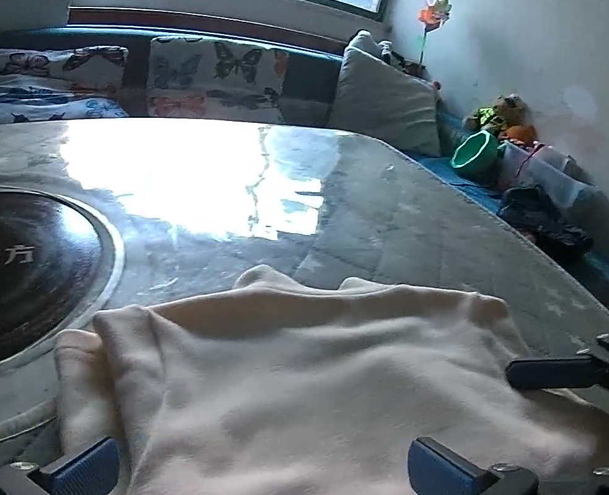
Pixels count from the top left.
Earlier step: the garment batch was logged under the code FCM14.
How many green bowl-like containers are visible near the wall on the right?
One
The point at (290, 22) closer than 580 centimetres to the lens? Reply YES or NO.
YES
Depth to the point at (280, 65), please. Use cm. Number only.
202.1
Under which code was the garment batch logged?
The garment batch was logged under the code FCM14.
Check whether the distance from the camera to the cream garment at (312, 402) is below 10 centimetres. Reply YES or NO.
NO
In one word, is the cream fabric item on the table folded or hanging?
Folded
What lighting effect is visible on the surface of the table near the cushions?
Bright reflected glare
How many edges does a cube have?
Twelve edges
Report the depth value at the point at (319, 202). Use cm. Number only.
47.3
